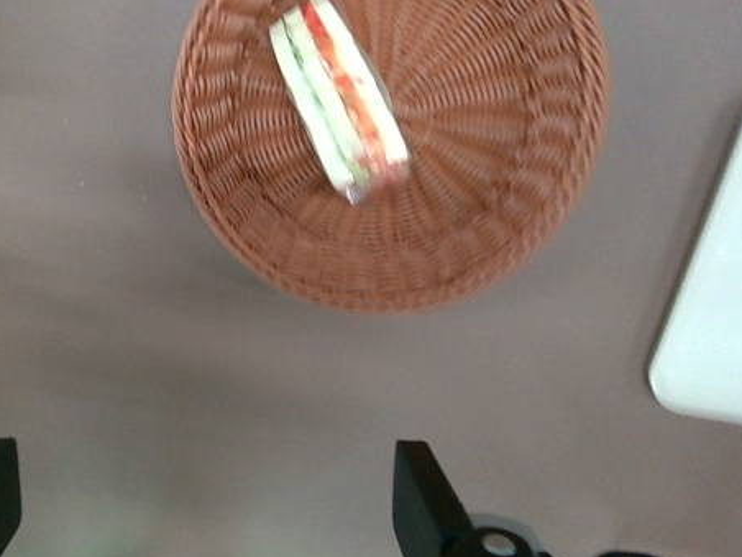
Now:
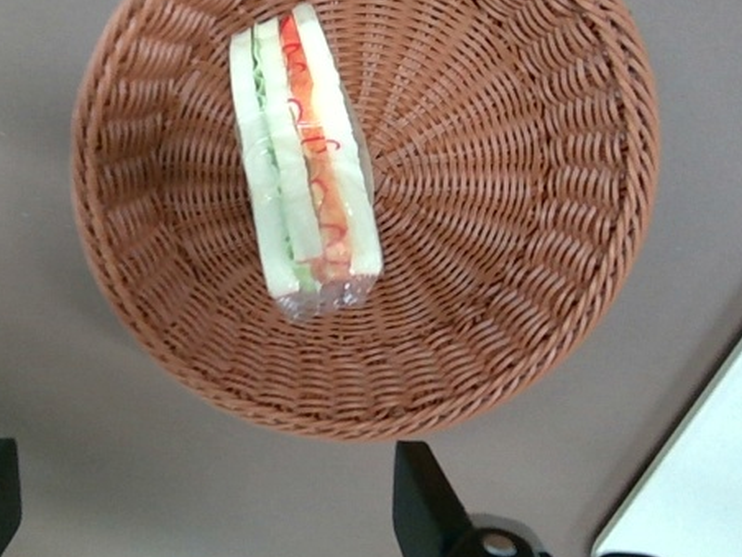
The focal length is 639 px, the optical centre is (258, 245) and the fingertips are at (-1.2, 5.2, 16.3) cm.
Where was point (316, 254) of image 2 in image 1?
[360, 154]
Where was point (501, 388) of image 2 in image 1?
[529, 244]
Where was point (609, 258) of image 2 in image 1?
[586, 124]
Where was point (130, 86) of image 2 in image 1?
[206, 80]
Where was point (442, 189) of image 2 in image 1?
[449, 104]
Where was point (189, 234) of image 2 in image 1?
[268, 182]
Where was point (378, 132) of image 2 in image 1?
[391, 71]
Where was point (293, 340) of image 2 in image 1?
[363, 248]
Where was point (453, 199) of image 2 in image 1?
[460, 110]
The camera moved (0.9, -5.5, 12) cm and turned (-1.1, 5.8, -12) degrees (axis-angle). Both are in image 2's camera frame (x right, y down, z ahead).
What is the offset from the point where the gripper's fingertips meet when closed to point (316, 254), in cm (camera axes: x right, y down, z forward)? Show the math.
Match in image 1: (360, 154)
Lens distortion: small
With the camera's turn undone = (360, 154) rotated by (1.1, -5.8, 12) degrees = (313, 159)
Parallax in y = 159 − 254 = -95 px
Pixels from centre = 159 − 245 = -86 px
Depth = (focal length × move down − pixels from centre × move ahead) / parallax = (639 × (-5.5) − (-86) × 12) / (-95) = (-3514.5 − (-1032)) / (-95) = -2482.5 / (-95) = 26.1 cm
Right of the camera = (x − centre x) × depth / focal length = (316 − 258) × 26.1 / 639 = 2.4 cm
Down from the camera = (y − centre y) × depth / focal length = (254 − 245) × 26.1 / 639 = 0.4 cm
Offset = (right, down, depth) − fingertips = (2.4, 0.4, 26.1) − (-1.2, 5.2, 16.3) = (3.6, -4.8, 9.8) cm
Between the fingers? no
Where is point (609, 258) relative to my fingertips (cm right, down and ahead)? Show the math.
Match in image 1: (586, 124)
Lens distortion: small
With the camera's turn undone = (586, 124) rotated by (1.1, -5.8, 12) degrees = (527, 179)
Parallax in x = 527 − 609 = -82 px
Pixels from centre = 527 − 258 = 269 px
Depth = (focal length × move right − pixels from centre × move ahead) / parallax = (639 × 0.9 − 269 × 12) / (-82) = (575.1 − 3228) / (-82) = -2652.9 / (-82) = 32.4 cm
Right of the camera ≈ 18.0 cm
Down from the camera ≈ 0.7 cm
Offset = (right, down, depth) − fingertips = (18.0, 0.7, 32.4) − (-1.2, 5.2, 16.3) = (19.2, -4.5, 16.1) cm
Between the fingers? no
